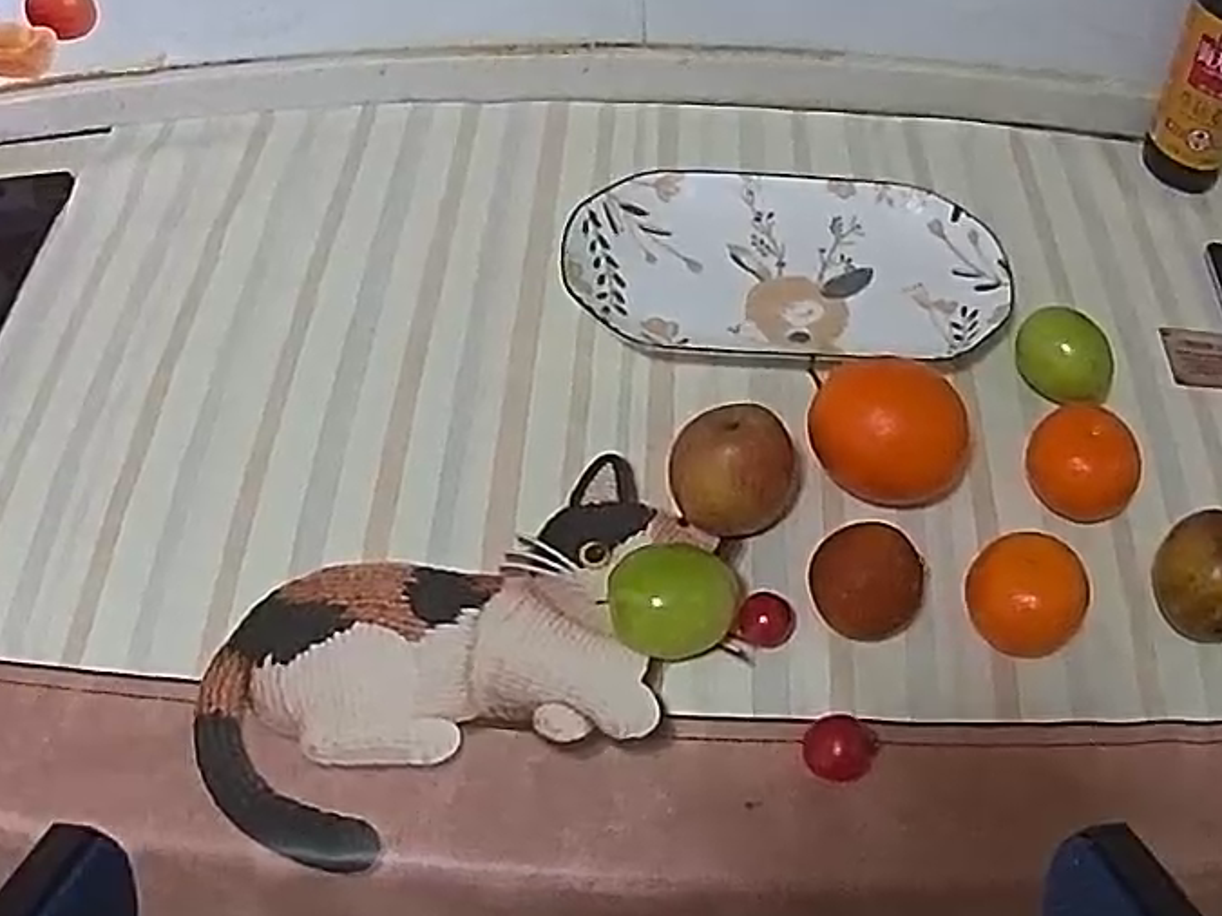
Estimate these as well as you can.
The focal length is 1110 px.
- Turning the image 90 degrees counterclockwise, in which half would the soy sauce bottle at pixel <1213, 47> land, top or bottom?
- Top.
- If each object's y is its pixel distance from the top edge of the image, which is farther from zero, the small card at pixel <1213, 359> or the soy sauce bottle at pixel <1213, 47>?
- The small card.
